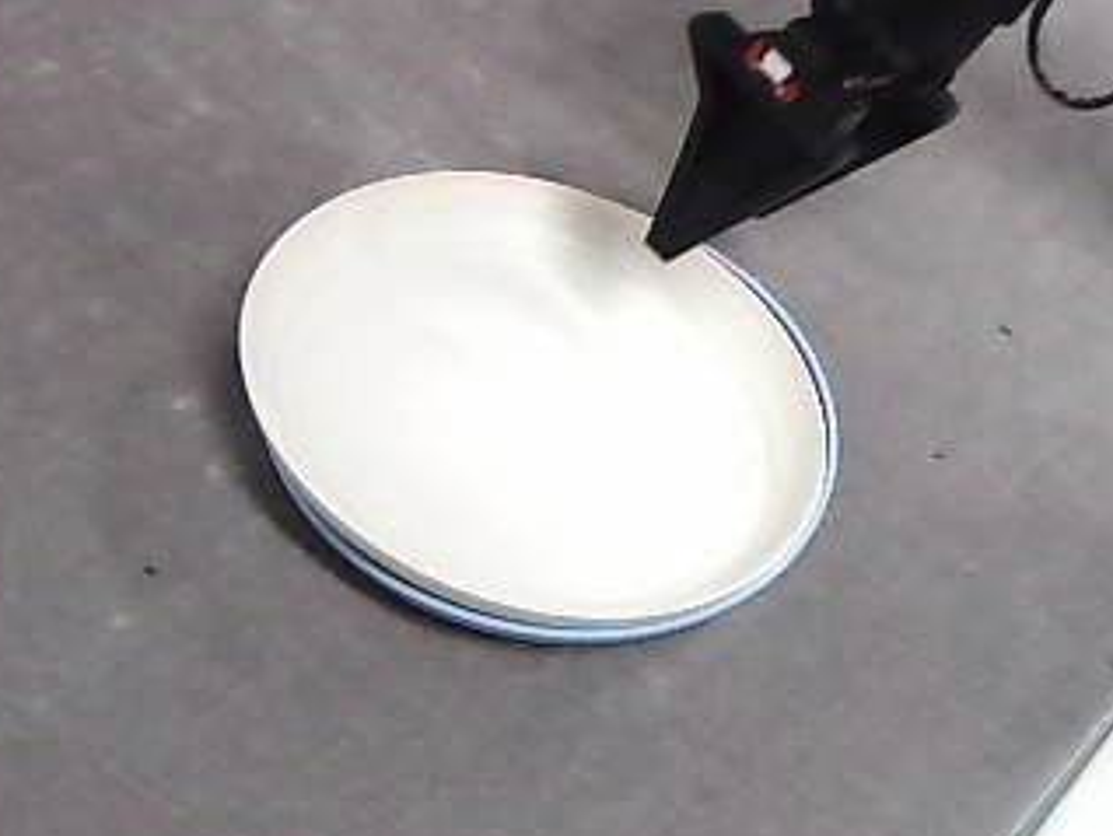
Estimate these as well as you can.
the white plate - width: 201 millimeters
the white plate camera distance: 555 millimeters
